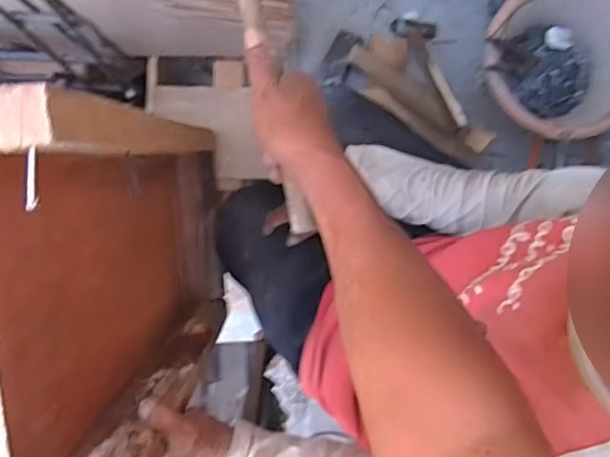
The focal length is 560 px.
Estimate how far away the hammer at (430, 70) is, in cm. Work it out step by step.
Edge pixels: (396, 19), (469, 128)
Real span across the view ≈ 21.2 cm
Span in pixels = sqrt((469 - 396)^2 + (128 - 19)^2) = 131 px
Depth = focal length * real span / span in pixels = 560 * 21.2 / 131 = 90.6 cm
